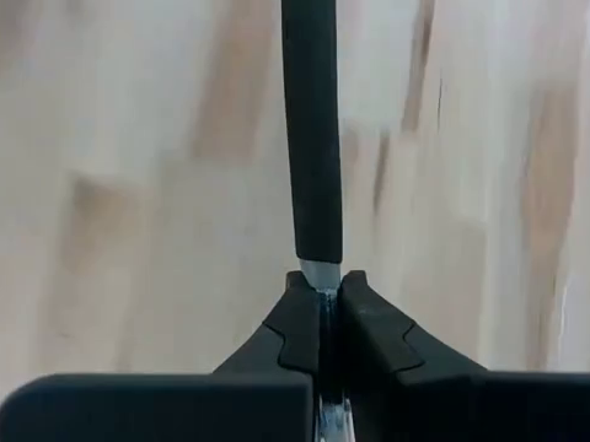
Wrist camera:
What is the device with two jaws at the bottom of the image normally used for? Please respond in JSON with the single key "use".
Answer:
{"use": "gripping and holding objects"}
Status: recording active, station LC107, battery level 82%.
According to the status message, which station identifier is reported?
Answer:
The reported station identifier is LC107.
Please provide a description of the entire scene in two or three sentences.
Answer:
A black gripper at the bottom of the image is positioned around a long, narrow object with a black section and a lighter, shiny section. Behind it is a pale wooden surface composed of strips in cream and light brown tones. The surface appears somewhat blurred.
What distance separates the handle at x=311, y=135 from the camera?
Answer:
8.6 cm
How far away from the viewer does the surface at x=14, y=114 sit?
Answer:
20.3 cm
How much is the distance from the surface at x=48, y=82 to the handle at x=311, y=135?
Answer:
18.7 cm
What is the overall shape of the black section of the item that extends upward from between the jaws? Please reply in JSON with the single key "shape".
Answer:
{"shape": "long and narrow"}
